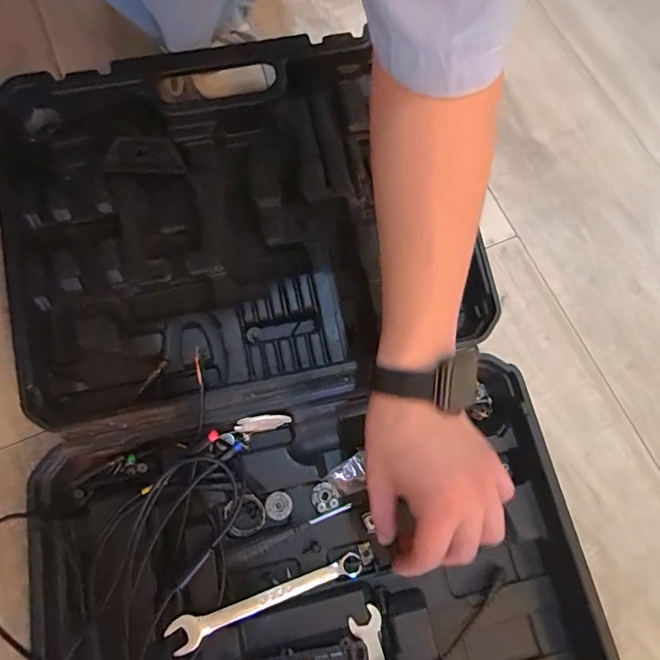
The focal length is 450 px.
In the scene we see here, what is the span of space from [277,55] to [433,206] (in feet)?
0.86

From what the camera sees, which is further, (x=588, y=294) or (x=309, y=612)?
(x=588, y=294)

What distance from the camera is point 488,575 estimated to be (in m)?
0.38

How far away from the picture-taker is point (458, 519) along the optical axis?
272mm

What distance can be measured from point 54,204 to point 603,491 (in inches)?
22.71

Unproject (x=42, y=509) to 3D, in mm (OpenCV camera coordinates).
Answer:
(-229, 143, 355)

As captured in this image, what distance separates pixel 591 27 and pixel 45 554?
819mm

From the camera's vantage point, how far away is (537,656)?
35.9cm

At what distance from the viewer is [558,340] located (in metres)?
0.45

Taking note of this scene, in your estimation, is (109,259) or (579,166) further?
(579,166)

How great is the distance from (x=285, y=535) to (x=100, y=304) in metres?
0.27

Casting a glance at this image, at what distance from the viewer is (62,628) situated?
1.085ft

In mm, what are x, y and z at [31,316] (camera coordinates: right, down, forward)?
(-264, -12, 394)

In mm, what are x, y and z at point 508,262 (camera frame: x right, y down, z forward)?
(190, -72, 475)

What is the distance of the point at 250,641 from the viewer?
1.126ft

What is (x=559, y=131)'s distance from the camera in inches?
20.72

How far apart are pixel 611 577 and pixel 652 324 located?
0.817 ft

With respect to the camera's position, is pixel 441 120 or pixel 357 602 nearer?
pixel 441 120

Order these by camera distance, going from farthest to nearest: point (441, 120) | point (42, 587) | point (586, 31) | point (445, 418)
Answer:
point (586, 31), point (42, 587), point (445, 418), point (441, 120)

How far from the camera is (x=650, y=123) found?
1.761 ft

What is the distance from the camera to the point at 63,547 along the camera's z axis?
352mm

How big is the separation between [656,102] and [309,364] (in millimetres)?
542

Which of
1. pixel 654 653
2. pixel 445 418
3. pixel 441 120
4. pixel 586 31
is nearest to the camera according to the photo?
pixel 441 120
